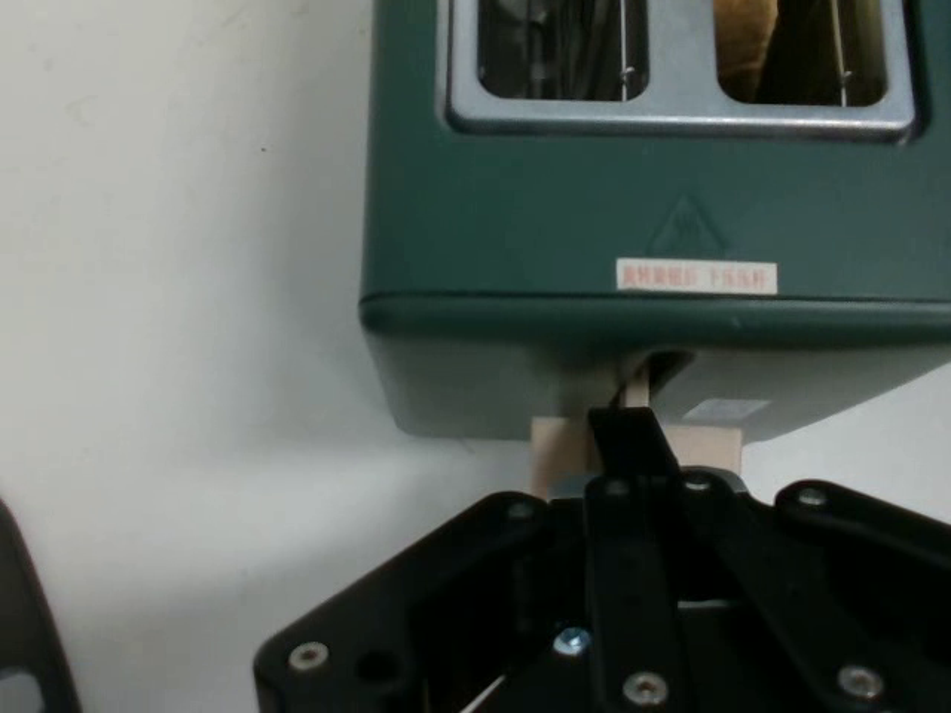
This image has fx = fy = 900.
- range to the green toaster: 17.3 cm
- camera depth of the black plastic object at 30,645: 28.2 cm
